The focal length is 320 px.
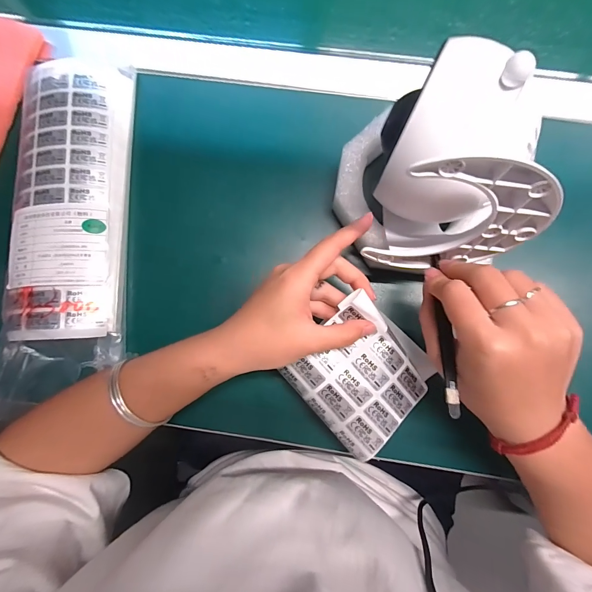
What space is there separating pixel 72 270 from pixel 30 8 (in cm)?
111.6

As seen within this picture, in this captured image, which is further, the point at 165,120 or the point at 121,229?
the point at 165,120

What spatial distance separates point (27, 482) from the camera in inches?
9.05

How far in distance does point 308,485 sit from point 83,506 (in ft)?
0.56

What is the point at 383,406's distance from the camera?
0.26 m

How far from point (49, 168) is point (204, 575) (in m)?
0.35

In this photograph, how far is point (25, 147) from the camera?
310mm

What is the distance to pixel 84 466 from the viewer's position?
0.26 metres

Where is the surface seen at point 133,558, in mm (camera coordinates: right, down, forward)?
(-100, 162, 197)

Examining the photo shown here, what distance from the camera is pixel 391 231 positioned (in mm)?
270

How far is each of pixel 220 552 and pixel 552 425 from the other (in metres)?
0.23

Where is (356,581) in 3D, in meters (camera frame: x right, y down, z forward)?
(0.041, 0.190, 0.213)

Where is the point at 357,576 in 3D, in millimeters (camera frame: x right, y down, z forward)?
(41, 189, 215)

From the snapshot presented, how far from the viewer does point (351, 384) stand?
10.23 inches

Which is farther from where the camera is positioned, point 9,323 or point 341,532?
point 9,323

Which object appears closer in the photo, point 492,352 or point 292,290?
point 492,352

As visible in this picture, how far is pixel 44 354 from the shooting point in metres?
0.29

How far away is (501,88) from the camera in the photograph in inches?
7.51

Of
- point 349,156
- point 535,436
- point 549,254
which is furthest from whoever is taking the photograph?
point 549,254

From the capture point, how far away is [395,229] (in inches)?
10.65

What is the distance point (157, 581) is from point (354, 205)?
0.971ft

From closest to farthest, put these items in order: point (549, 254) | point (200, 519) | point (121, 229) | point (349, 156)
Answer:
point (200, 519) < point (349, 156) < point (121, 229) < point (549, 254)

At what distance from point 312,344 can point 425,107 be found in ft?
0.55
